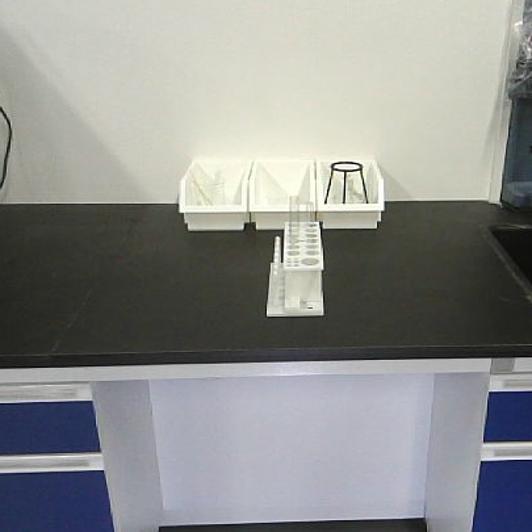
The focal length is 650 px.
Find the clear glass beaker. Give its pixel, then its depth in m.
(214, 179), 1.632 m
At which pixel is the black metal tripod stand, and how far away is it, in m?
(359, 168), 1.641 m
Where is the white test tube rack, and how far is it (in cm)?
(294, 285), 114.9 cm
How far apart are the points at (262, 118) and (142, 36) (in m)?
0.338
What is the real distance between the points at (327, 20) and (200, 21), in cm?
30.0
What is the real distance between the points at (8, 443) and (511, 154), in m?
1.300
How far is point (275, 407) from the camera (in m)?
1.524
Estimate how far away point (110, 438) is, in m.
1.165
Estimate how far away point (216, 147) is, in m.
1.633
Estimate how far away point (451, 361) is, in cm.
106.8
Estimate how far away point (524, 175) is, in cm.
165.8
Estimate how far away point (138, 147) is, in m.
1.641
